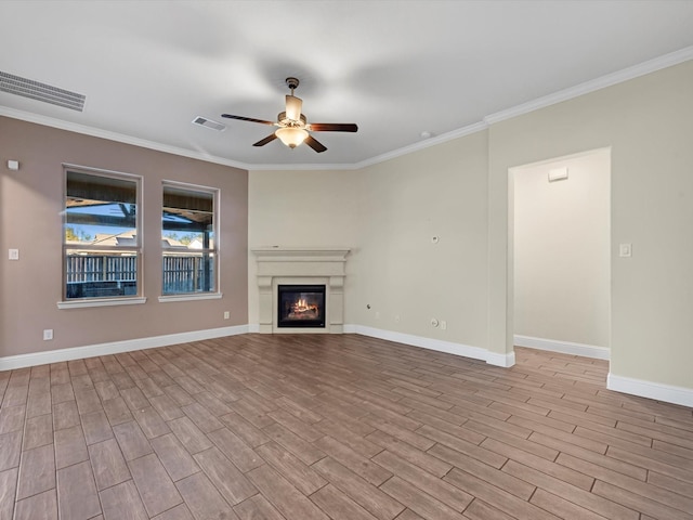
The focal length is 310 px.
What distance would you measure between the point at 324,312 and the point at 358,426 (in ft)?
10.9

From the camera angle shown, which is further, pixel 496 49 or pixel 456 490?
pixel 496 49

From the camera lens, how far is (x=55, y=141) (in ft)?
12.9

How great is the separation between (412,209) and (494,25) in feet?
8.95

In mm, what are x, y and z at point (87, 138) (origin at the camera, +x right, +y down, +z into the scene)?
(-3421, -1607, 4137)

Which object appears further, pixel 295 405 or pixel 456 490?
pixel 295 405

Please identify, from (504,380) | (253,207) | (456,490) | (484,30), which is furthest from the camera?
(253,207)

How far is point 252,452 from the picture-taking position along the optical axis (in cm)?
207

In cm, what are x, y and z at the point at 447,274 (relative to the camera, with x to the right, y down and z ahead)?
(144, 21, 445)

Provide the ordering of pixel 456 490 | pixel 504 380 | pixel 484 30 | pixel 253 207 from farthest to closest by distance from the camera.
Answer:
pixel 253 207 > pixel 504 380 > pixel 484 30 > pixel 456 490

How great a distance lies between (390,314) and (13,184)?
5176mm

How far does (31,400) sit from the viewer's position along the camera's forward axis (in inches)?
111

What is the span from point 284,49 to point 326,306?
398 centimetres

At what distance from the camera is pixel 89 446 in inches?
84.3

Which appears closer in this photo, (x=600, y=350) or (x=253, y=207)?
(x=600, y=350)

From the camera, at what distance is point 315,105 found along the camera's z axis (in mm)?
3562

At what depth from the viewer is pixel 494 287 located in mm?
3873

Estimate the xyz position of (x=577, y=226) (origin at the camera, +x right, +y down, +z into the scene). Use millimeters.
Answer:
(3234, -462, 4387)

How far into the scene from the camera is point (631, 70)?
2891mm

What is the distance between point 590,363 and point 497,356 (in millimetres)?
1263

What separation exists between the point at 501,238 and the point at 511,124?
1360 mm

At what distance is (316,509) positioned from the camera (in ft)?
5.23

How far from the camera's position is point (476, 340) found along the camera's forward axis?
13.5ft
